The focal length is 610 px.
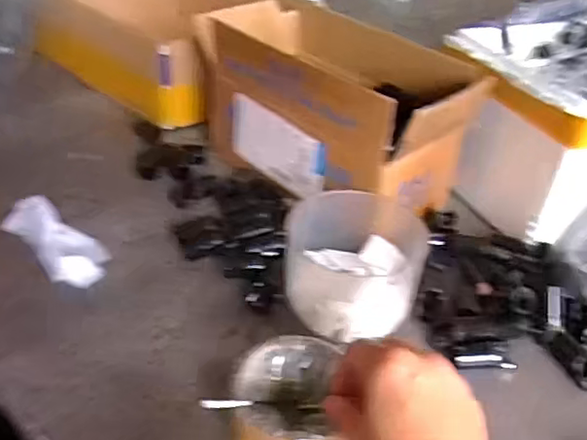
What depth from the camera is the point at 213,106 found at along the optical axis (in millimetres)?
694

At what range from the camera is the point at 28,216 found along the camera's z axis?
1.888 ft

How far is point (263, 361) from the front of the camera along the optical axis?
1.370 ft

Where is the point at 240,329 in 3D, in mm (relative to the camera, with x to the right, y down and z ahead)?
(-43, 91, 502)

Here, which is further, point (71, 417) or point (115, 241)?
point (115, 241)

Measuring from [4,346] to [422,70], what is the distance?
1.465ft

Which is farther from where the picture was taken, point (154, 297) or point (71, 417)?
point (154, 297)

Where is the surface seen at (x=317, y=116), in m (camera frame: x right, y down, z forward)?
(0.022, -0.097, 0.568)

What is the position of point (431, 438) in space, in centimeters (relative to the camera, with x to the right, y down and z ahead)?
(6.9, 10.8, 29.6)

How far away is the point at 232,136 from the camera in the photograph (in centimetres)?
68.6

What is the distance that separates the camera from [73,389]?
44.6 cm

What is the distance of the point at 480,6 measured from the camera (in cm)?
134.7

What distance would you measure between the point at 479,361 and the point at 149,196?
1.196 ft

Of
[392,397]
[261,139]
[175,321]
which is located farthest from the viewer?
[261,139]

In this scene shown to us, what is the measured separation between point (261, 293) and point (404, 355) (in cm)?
21.0

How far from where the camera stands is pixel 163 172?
668mm

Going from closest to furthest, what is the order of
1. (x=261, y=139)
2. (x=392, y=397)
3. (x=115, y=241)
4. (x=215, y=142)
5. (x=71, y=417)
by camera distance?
(x=392, y=397) → (x=71, y=417) → (x=115, y=241) → (x=261, y=139) → (x=215, y=142)

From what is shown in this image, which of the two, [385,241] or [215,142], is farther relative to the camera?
[215,142]

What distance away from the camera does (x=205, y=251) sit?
1.878 ft

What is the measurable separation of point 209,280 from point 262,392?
0.16m

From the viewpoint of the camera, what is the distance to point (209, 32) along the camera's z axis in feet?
2.09

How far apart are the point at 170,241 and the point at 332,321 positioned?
0.610ft

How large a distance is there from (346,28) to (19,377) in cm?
45.7
